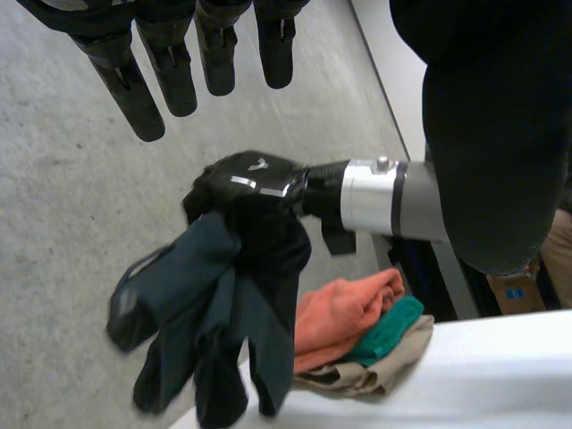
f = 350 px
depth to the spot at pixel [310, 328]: 0.61 m
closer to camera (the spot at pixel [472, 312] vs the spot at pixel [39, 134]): The spot at pixel [39, 134]
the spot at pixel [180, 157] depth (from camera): 0.92 m
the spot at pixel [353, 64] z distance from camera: 2.25 m
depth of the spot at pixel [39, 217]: 0.62 m
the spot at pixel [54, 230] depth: 0.63 m
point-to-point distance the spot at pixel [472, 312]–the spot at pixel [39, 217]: 1.62 m
